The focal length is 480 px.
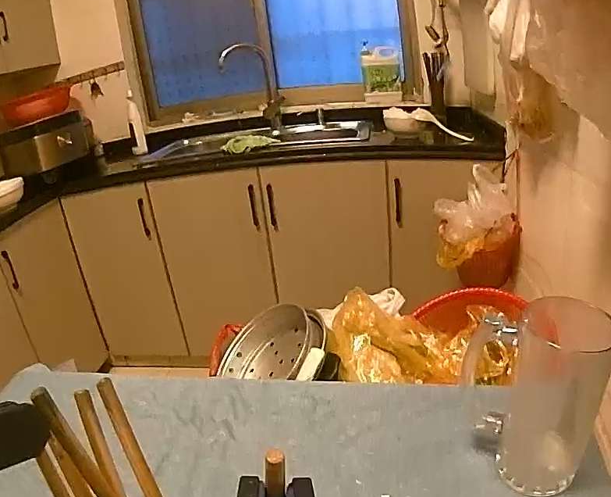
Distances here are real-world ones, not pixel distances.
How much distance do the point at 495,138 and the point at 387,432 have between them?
112.1 centimetres

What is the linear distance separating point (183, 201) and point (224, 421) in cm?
110.8

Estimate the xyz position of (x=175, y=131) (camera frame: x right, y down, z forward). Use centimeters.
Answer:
(-52.8, -50.7, 193.3)

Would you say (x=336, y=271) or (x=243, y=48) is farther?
(x=243, y=48)

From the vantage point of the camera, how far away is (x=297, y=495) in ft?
0.336

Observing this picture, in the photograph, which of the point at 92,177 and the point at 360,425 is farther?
the point at 92,177

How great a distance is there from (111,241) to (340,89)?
1.069m

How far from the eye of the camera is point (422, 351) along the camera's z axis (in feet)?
2.707

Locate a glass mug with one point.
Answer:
(551, 391)

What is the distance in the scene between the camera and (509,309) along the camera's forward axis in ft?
2.642

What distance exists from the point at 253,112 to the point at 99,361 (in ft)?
3.818

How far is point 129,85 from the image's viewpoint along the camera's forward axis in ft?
6.207

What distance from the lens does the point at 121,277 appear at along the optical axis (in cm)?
162.2

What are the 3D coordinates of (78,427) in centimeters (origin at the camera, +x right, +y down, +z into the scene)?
(-24.7, 18.4, 45.2)

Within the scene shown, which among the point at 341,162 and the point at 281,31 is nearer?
the point at 341,162

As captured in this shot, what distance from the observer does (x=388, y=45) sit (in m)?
1.830

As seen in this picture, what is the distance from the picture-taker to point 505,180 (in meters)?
1.181

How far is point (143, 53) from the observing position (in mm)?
1937
